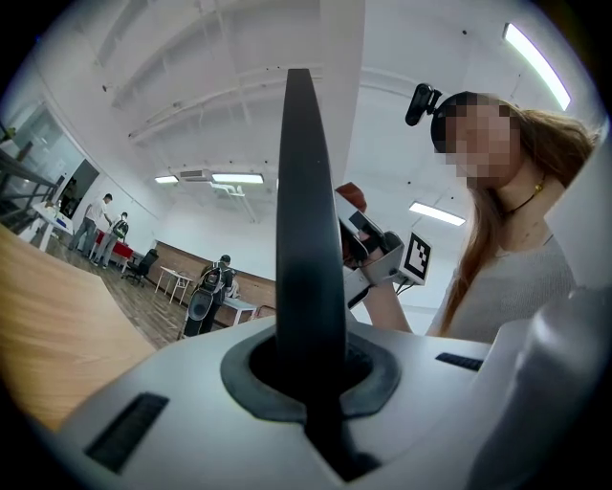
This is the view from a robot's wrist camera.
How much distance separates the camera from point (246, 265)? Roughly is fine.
12 ft.
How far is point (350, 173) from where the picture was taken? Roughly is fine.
9 ft.
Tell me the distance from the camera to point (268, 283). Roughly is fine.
12 ft.
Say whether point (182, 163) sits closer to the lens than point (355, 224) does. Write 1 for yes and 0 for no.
0
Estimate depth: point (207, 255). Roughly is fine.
13 ft.
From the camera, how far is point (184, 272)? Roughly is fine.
12 ft.
